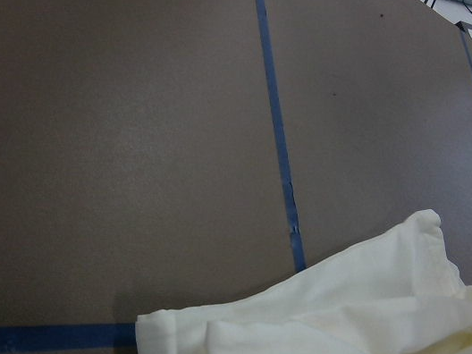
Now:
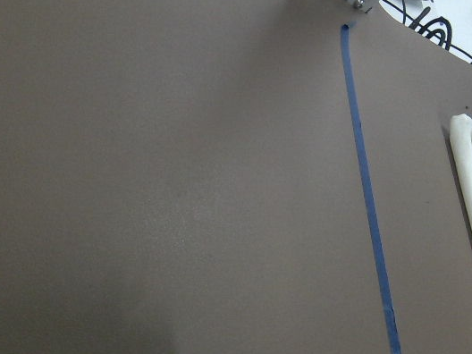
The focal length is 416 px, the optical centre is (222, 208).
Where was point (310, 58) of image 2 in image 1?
out of view
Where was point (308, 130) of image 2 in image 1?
[207, 10]
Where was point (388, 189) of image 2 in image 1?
[293, 76]
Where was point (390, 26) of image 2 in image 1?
out of view
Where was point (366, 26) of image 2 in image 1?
out of view
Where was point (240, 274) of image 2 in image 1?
[125, 135]
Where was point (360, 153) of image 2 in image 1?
[264, 39]
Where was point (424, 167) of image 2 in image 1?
[332, 62]
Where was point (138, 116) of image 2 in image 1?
out of view
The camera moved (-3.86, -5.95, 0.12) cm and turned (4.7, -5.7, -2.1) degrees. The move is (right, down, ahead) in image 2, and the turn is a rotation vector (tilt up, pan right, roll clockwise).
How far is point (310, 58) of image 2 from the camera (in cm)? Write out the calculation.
In image 1: out of view, so can't triangulate
Depth by eye ≈ 33.6 cm
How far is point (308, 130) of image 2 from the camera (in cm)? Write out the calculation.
In image 1: (207, 10)
Lens distortion: small
With the camera's turn undone = (207, 10) rotated by (-4.7, 5.7, 2.1) degrees = (255, 50)
Disparity in y = 50 - 130 = -80 px
Pixels from centre = 50 - 208 = -158 px
Depth = (focal length * move down - pixels from centre * move ahead) / disparity = (416 * (-5.95) - (-158) * 0.12) / (-80) = (-2475.2 - (-18.96)) / (-80) = -2456.24 / (-80) = 30.7 cm
